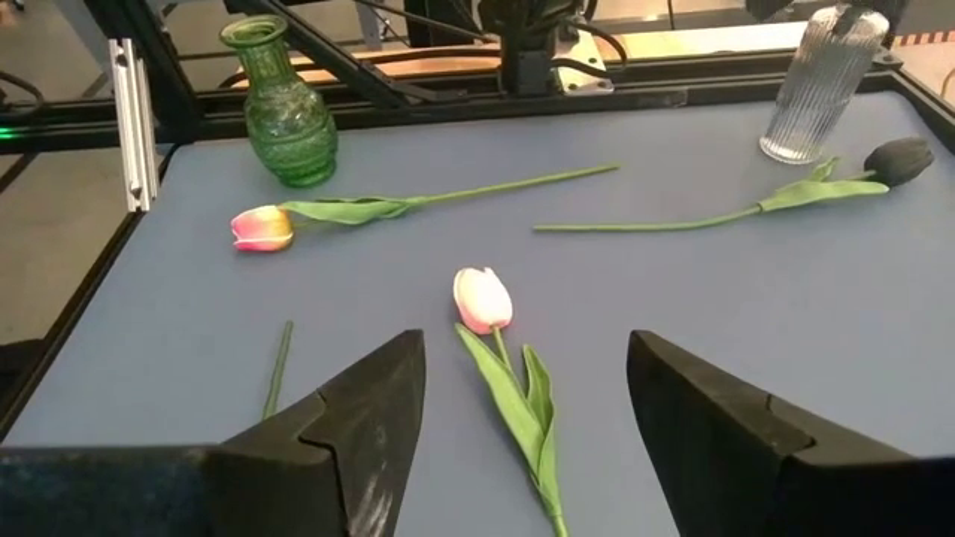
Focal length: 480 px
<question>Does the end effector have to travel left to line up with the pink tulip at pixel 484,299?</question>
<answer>yep</answer>
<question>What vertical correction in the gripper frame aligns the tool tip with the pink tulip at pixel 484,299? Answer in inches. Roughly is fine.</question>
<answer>down 3in</answer>
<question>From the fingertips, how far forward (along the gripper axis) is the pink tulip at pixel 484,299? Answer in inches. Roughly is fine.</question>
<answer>approximately 8in</answer>
